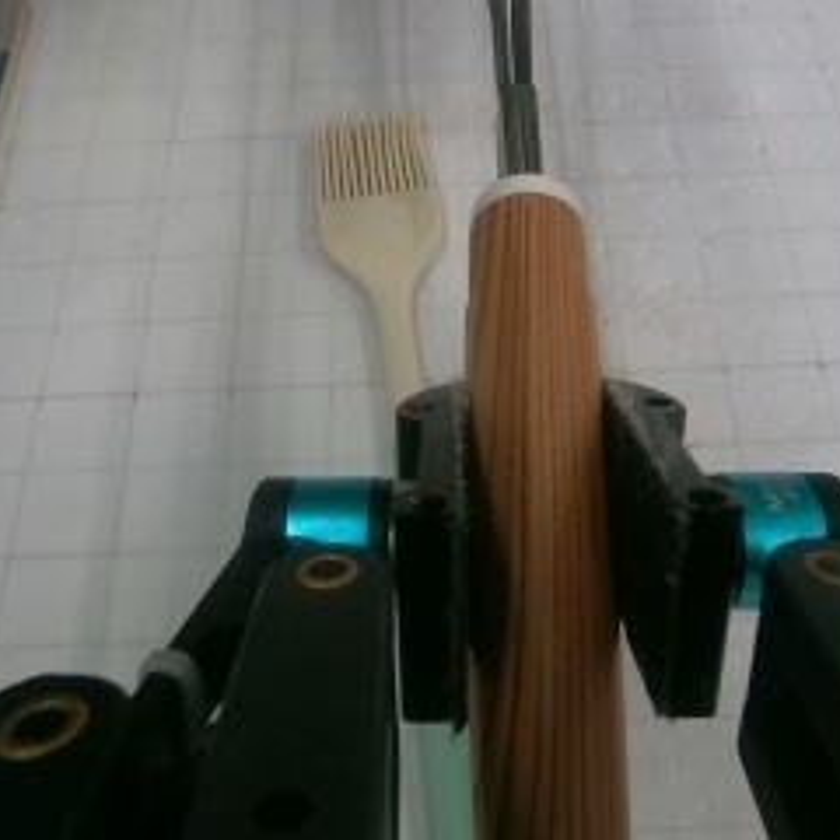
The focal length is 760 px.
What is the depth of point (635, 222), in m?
0.201
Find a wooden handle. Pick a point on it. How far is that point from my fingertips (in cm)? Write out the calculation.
Where the fingertips would meet: at (516, 462), depth ≈ 11.2 cm
Wooden handle: at (551, 708), depth ≈ 7.1 cm
Forward = object depth - fingertip depth = 7.1 - 11.2 = -4.1 cm
Right of the fingertips ≈ 0.0 cm
Down from the fingertips ≈ 2.1 cm
Total distance = sqrt(forward^2 + right^2 + down^2) = sqrt((-4.1)^2 + 0.0^2 + 2.1^2) = 4.6 cm
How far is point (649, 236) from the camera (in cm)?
19.9
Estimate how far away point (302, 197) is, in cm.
20.7
